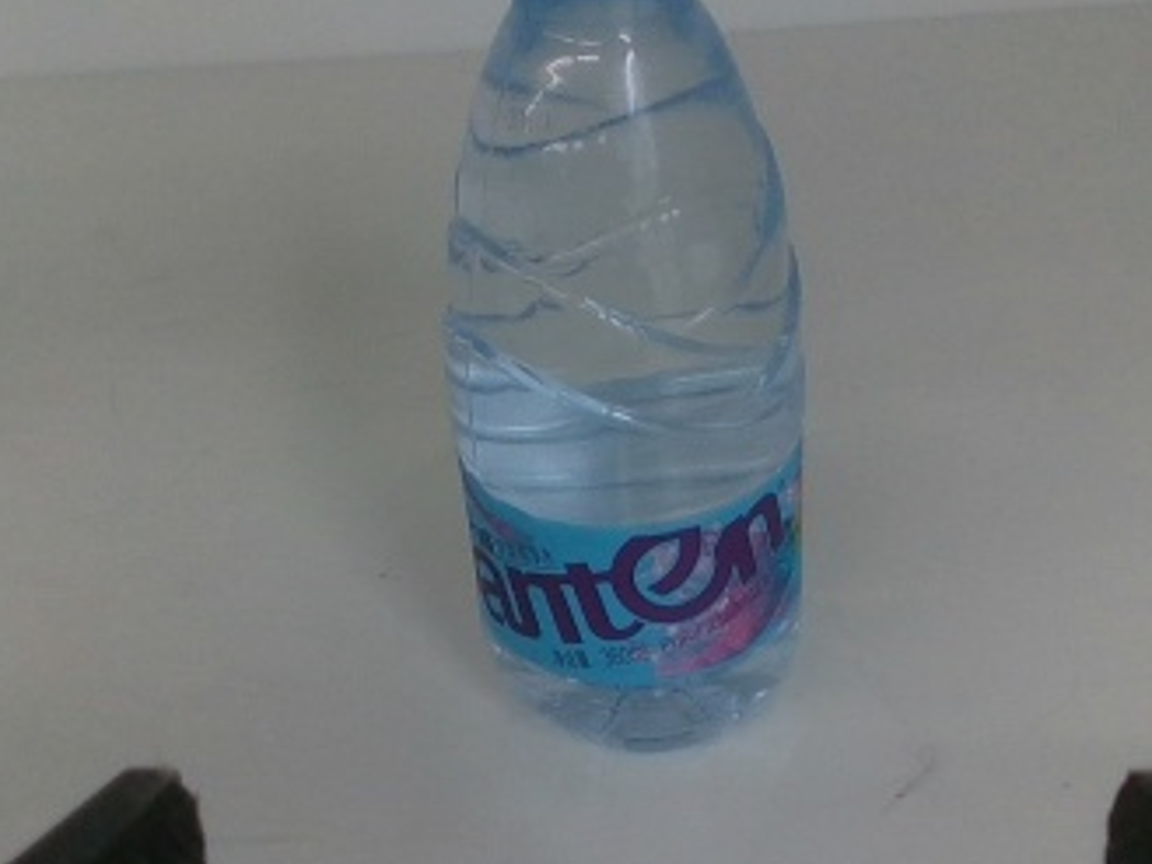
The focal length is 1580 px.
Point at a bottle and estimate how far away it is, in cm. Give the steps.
Location: (621, 313)
Edges: (449, 302), (795, 278)
Apparent size = √((795 - 449)² + (302 - 278)²) = 347 px
Actual size ≈ 6.0 cm
Distance from the camera = focal length · actual size / apparent size = 1580 · 6.0 / 347 = 27.3 cm
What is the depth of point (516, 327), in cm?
26.6
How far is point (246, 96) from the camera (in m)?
0.608
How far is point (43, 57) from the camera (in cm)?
63.2
